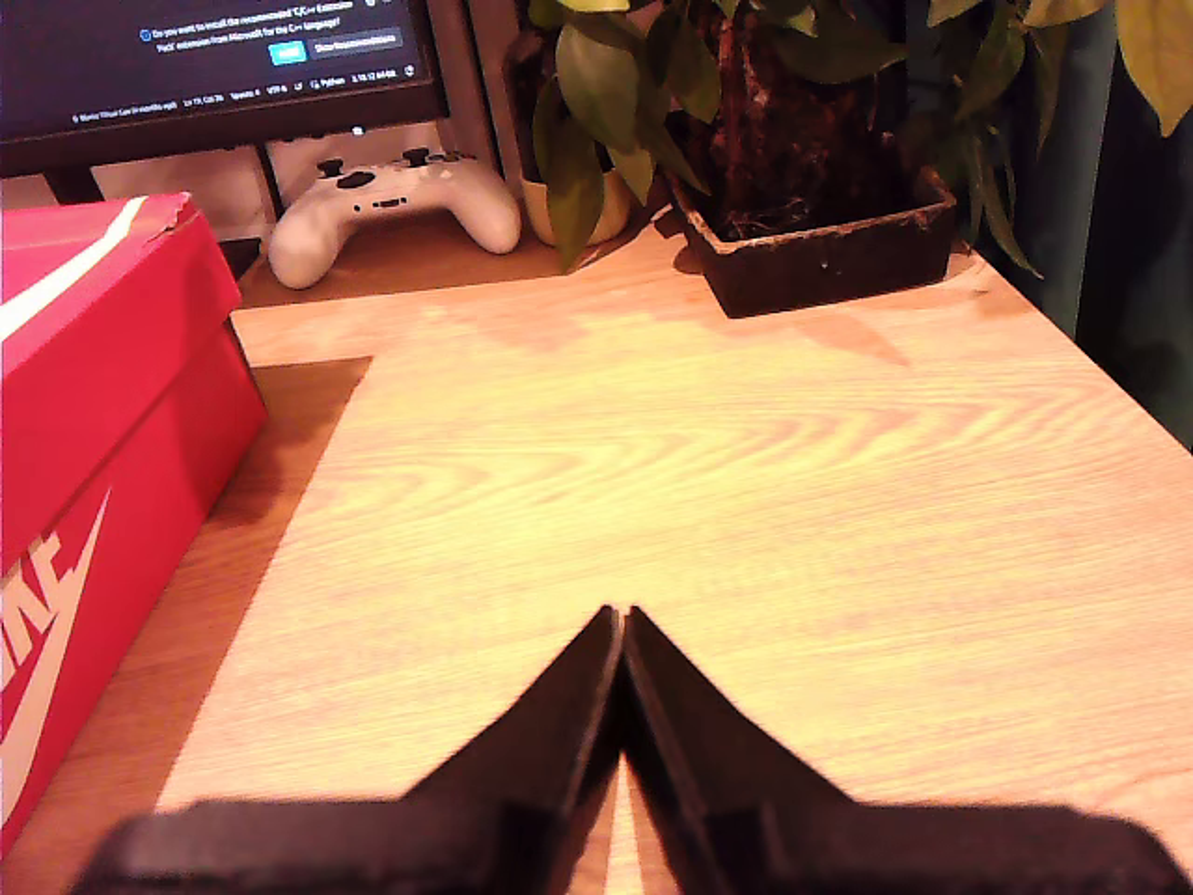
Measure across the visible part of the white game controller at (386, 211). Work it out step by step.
Physical size: about 14.7 cm
Opposite edges: (275, 231), (507, 191)
Size in the image = sqrt((507 - 275)^2 + (231 - 191)^2) = 235 px
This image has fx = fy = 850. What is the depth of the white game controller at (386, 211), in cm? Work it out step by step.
Distance = focal length * physical size / size in the image = 850 * 14.7 / 235 = 53.2 cm
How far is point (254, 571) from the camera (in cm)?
33.2
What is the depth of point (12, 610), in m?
0.248
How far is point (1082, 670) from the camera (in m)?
0.250
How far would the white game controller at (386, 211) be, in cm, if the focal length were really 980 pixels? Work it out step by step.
Distance = focal length * physical size / size in the image = 980 * 14.7 / 235 = 61.3 cm
